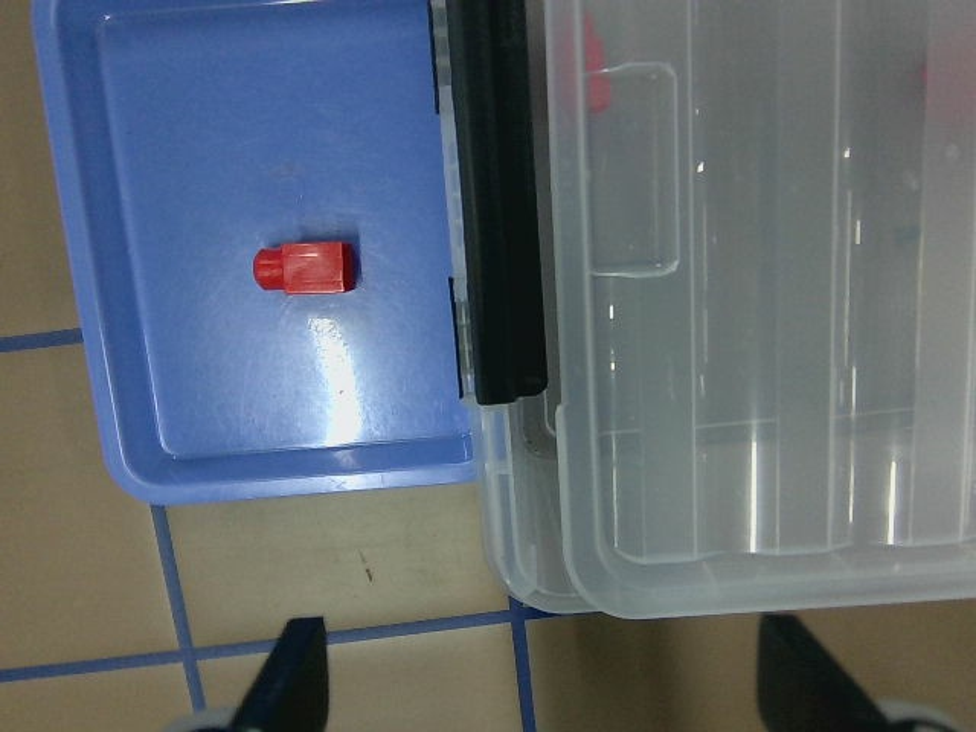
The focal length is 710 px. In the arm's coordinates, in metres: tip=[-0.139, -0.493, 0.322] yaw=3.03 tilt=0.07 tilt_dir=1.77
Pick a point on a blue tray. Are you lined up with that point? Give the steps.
Blue tray: pixel (221, 130)
Where the gripper would land: (513, 445)
Error right in the picture ≈ -0.174 m
Error up in the picture ≈ 0.158 m
Picture right, in the arm's axes = (cos(yaw), sin(yaw)) = (cos(3.03), sin(3.03)) = (-0.994, 0.111)
Picture up, in the arm's axes = (-sin(yaw), cos(yaw)) = (-0.111, -0.994)
Move = error right × picture right + error up × picture up = -0.174 × (-0.994, 0.111) + 0.158 × (-0.111, -0.994) = (0.155, -0.176) m
New position = tip + move = (-0.139, -0.493) + (0.155, -0.176) = (0.016, -0.669) m
Distance to move = √(0.155² + (-0.176)²) = 0.235 m
Lined up (within 0.02 m)? 0.235 ≥ 0.02, so no
